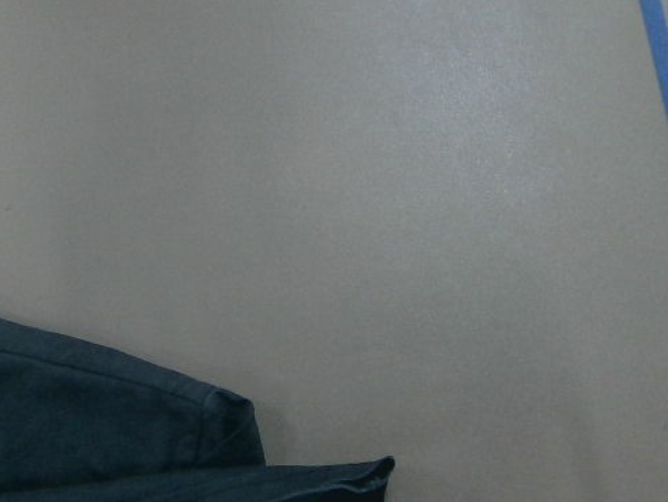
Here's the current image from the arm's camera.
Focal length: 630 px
Tell me the distance from the viewpoint to the spot at <364, 336>.
280 millimetres
Using depth, how far is the spot at <160, 78> from the spot at <443, 190>?
155 millimetres
Is the spot at <160, 78> out past 100 millimetres from the camera? True or false?
true
How far is the spot at <445, 223> from me, looking through this camera?
291 millimetres
